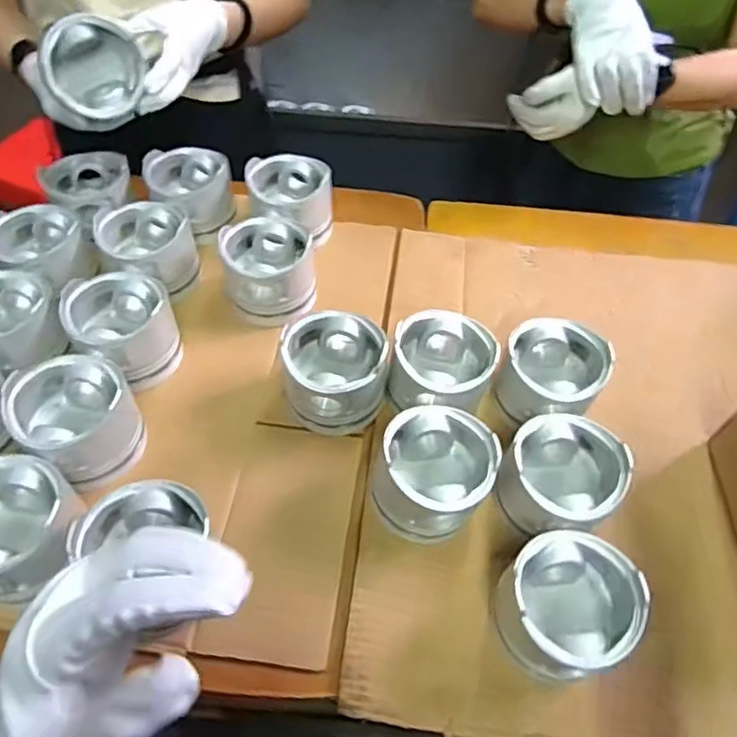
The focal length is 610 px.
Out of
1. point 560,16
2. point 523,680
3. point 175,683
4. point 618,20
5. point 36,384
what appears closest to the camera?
point 175,683

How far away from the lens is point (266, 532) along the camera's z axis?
58.1 centimetres

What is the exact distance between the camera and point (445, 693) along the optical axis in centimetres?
51.4

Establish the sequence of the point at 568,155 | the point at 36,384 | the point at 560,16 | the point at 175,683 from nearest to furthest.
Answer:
1. the point at 175,683
2. the point at 36,384
3. the point at 560,16
4. the point at 568,155

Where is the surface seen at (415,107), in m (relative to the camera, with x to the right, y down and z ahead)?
(0.168, -0.933, 2.165)

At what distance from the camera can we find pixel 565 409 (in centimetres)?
61.1

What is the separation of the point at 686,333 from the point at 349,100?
5.489 ft

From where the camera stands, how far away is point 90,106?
69.1 cm

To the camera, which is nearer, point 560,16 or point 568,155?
point 560,16

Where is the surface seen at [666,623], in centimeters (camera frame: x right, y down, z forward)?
(26.3, 22.5, 54.4)

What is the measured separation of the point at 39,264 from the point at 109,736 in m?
0.578

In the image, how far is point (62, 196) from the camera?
764mm

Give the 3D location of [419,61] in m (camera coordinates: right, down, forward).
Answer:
(0.178, -1.065, 2.096)

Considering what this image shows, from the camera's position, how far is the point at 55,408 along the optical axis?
61.2 cm

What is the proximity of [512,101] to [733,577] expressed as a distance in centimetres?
60.4

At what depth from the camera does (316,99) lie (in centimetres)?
205.3

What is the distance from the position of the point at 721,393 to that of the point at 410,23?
1776 mm

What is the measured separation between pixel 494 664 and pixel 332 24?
6.412 feet

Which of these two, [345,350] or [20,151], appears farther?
[20,151]

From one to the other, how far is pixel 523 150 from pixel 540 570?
0.995m

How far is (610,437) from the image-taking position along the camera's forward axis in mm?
558

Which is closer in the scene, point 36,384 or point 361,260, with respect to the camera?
point 36,384

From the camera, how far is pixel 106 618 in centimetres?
24.5
